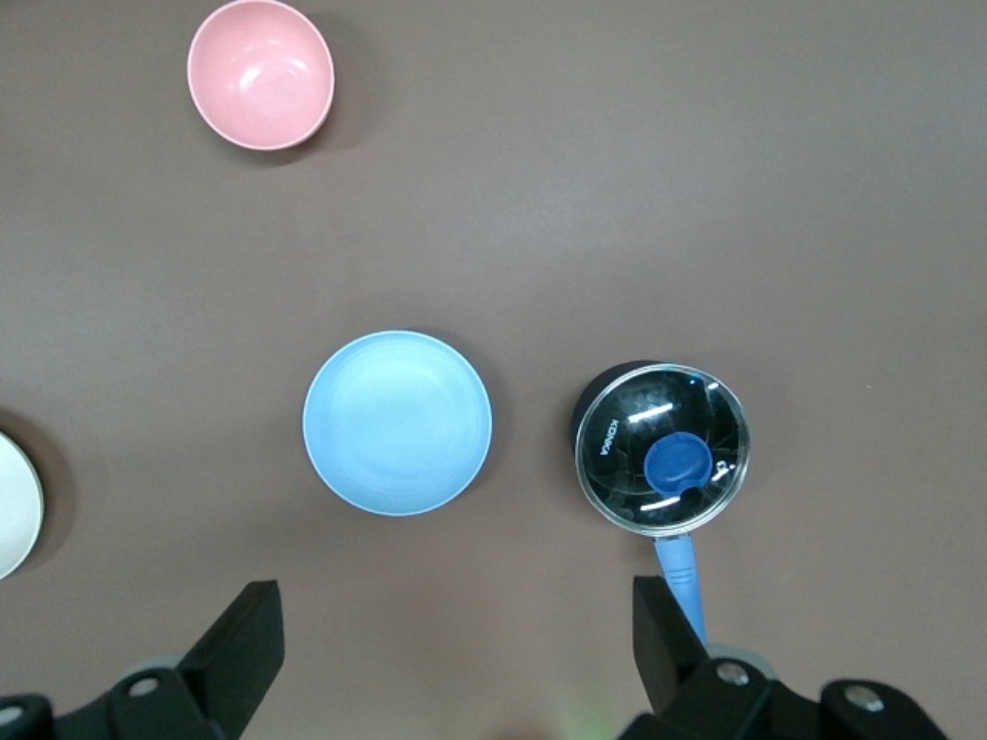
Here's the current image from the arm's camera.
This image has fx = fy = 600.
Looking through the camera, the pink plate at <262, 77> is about 59.8 centimeters away.
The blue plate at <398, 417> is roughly 19.8 centimeters across.
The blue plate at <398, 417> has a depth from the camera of 65.3 centimeters.
